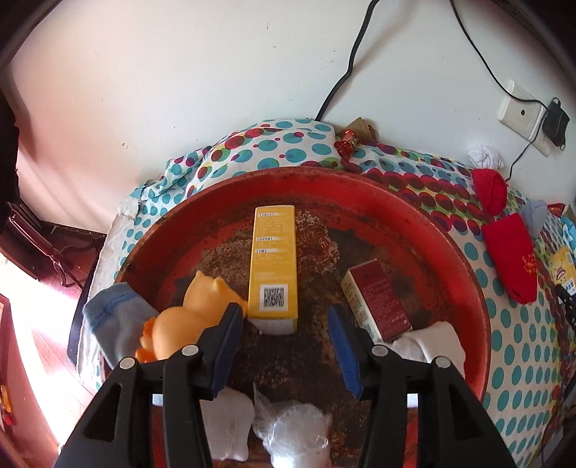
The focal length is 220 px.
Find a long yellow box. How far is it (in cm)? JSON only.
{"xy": [273, 296], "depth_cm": 13.0}
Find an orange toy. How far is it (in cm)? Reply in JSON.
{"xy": [179, 327], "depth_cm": 11.6}
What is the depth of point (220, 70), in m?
0.239
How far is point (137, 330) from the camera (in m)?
0.122
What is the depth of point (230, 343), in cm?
8.9
